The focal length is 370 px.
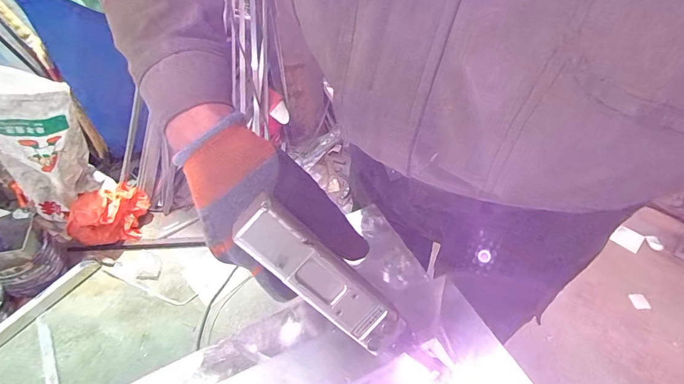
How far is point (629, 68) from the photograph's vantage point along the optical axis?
0.125 m

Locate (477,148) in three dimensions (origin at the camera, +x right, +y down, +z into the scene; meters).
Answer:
(0.080, -0.026, 0.221)

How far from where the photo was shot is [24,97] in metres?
0.937

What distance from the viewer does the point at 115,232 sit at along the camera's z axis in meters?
1.305

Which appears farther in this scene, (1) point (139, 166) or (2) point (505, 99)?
(1) point (139, 166)

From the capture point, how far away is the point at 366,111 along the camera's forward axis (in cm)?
24.1

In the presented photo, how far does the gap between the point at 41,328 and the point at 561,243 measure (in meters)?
1.522

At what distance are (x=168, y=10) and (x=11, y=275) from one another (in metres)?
1.339

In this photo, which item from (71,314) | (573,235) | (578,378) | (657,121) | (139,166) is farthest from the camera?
(139,166)

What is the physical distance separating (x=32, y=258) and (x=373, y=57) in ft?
4.771

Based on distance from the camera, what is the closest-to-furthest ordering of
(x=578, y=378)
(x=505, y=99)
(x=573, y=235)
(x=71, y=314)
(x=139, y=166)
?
1. (x=505, y=99)
2. (x=573, y=235)
3. (x=578, y=378)
4. (x=71, y=314)
5. (x=139, y=166)

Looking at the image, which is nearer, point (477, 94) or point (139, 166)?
point (477, 94)

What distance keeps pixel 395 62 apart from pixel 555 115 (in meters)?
0.091

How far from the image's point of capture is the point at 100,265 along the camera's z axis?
1.301 m

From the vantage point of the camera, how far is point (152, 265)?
1.308 m

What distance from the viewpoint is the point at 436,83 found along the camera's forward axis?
0.215 meters

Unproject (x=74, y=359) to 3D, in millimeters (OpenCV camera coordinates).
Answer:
(-851, 531, 1124)

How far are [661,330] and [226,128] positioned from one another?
1449 millimetres

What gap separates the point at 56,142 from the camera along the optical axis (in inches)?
42.34

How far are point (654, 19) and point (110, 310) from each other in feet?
4.845

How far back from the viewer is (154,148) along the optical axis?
4.552 ft

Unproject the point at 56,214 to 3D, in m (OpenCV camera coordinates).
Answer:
(-1.151, 0.089, 1.420)

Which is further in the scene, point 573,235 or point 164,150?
point 164,150
